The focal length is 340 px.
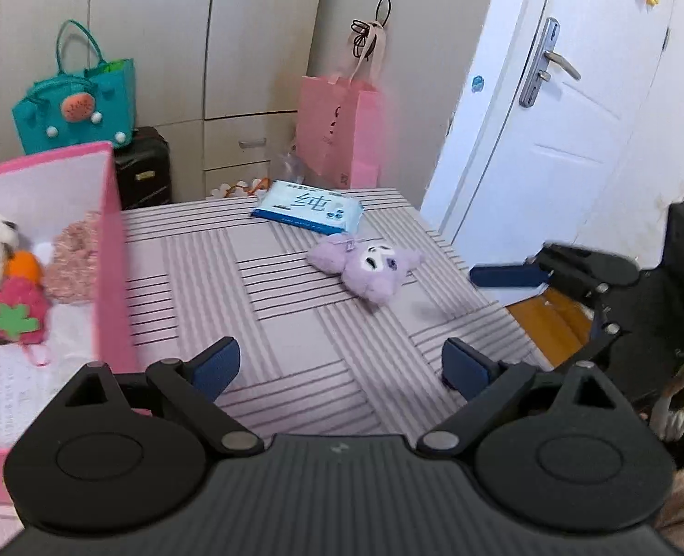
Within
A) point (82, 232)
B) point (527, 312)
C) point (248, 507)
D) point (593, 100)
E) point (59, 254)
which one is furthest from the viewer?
point (527, 312)

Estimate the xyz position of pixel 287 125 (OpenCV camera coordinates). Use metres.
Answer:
(-0.196, -0.544, 1.131)

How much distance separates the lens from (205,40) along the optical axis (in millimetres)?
754

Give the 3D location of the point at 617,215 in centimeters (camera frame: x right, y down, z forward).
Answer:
(114.8, -24.1, 106.8)

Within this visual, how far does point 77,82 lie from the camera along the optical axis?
0.490 metres

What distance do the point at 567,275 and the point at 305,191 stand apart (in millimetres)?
332

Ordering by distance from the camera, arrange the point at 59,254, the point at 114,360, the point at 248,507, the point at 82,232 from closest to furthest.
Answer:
the point at 248,507 < the point at 114,360 < the point at 59,254 < the point at 82,232

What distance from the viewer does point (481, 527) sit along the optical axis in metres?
0.037

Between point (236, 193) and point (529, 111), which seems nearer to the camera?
point (529, 111)

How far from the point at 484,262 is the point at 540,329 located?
0.617 m

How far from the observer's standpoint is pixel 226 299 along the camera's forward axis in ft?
1.001

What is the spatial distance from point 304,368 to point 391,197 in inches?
12.86

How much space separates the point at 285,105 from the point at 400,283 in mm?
976

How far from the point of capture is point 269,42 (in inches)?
33.95

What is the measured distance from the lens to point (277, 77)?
3.193 feet

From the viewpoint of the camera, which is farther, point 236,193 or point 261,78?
point 236,193

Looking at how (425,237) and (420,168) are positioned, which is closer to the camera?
(425,237)

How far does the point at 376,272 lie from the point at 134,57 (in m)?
0.914

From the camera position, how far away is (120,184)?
0.709 metres

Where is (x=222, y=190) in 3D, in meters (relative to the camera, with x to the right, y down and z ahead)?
(-0.428, -0.310, 1.150)

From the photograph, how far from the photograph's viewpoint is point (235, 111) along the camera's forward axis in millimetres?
981

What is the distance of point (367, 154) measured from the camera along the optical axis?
0.784 meters

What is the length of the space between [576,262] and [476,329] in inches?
6.50
